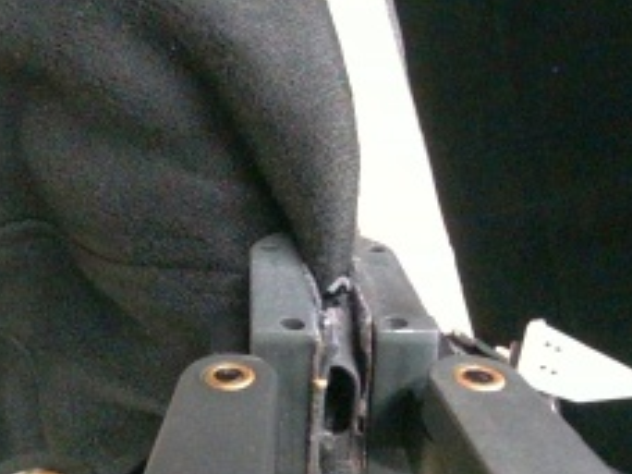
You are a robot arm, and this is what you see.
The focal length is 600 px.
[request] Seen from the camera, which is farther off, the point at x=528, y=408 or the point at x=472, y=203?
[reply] the point at x=472, y=203
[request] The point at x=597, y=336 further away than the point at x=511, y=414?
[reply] yes
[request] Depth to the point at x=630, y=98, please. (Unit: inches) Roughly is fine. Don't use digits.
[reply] forty-one inches
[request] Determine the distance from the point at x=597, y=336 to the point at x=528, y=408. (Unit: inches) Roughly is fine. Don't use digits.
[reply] forty-seven inches
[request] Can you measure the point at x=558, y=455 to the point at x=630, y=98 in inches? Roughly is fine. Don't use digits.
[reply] forty-four inches
